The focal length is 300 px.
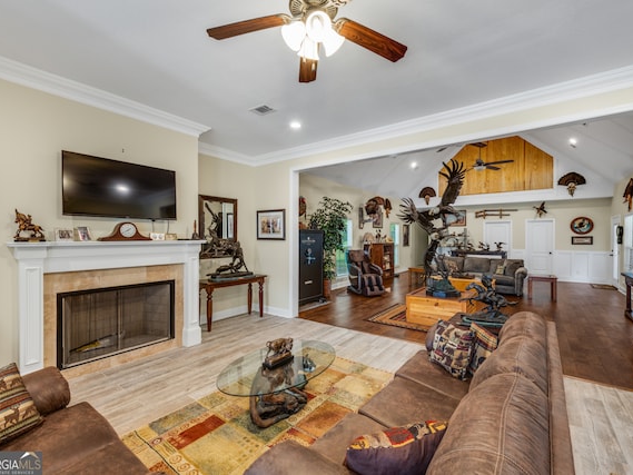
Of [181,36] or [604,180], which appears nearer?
[181,36]

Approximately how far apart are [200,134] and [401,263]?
324 inches

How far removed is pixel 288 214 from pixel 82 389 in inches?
131

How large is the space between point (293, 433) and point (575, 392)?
2.50m

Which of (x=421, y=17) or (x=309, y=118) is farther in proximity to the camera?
(x=309, y=118)

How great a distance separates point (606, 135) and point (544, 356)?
5.97 metres

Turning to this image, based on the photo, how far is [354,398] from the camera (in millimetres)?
2516

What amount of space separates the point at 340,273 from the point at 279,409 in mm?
5879

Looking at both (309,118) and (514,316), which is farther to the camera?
(309,118)

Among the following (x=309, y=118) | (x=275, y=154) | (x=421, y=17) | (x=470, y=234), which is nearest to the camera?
(x=421, y=17)

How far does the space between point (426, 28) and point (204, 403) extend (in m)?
3.32

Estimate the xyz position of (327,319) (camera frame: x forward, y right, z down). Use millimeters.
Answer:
(4977, 193, 1350)

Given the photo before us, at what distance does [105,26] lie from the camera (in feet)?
7.13

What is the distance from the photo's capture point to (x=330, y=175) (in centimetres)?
721

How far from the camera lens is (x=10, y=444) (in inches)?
54.9

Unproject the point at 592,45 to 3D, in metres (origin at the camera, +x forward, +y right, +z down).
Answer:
(2.23, 2.10, -1.47)

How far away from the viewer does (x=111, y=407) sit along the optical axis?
248 centimetres

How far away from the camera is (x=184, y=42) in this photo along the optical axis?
2.33 meters

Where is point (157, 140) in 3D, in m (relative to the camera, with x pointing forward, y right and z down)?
(3.70, -1.89, -1.16)

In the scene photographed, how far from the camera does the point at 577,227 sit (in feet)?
28.1

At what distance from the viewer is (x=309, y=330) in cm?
439

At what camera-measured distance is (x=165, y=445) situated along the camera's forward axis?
6.58 feet

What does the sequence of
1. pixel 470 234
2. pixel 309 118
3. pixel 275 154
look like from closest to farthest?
1. pixel 309 118
2. pixel 275 154
3. pixel 470 234
